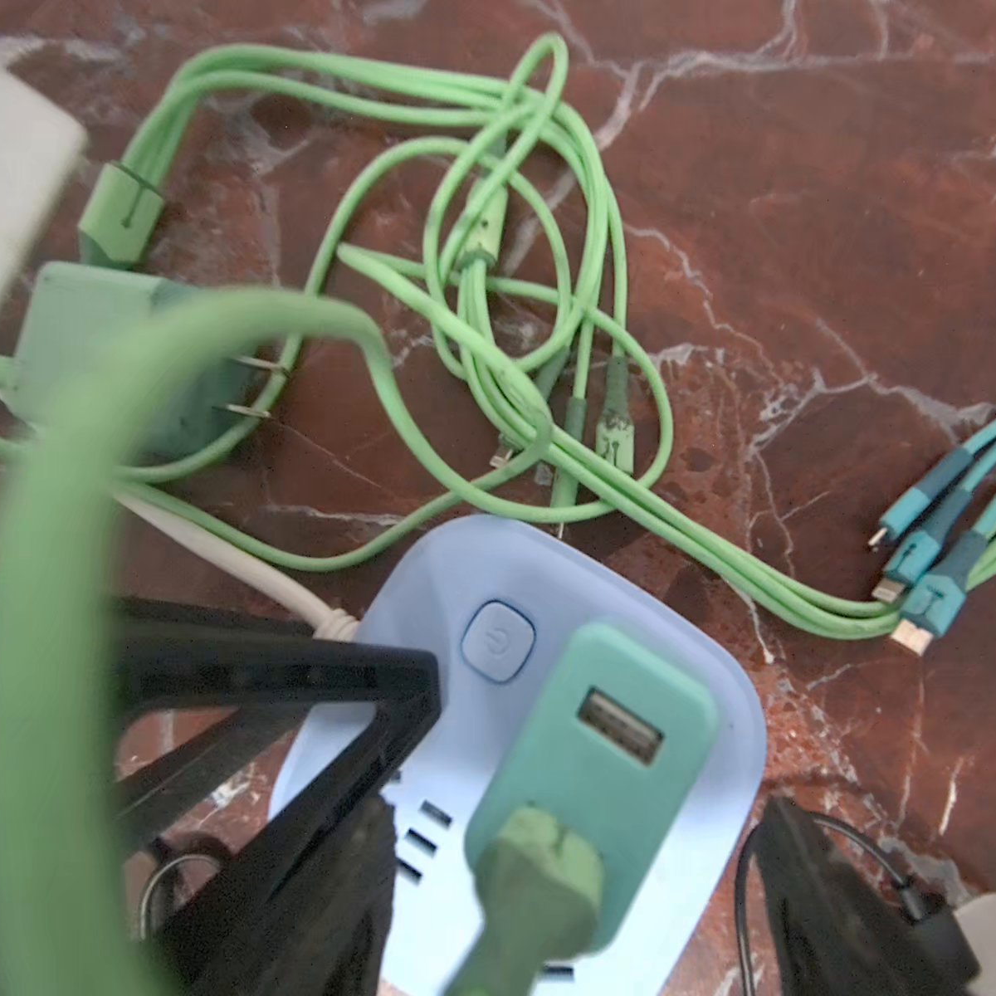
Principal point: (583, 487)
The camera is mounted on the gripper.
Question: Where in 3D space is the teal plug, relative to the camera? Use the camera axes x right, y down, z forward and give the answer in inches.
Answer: (-0.1, 1.5, 3.2)

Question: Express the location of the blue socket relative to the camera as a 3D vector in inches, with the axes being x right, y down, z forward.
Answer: (0.0, 0.6, 5.2)

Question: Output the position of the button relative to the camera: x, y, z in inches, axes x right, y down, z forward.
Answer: (-0.7, 1.2, 5.1)

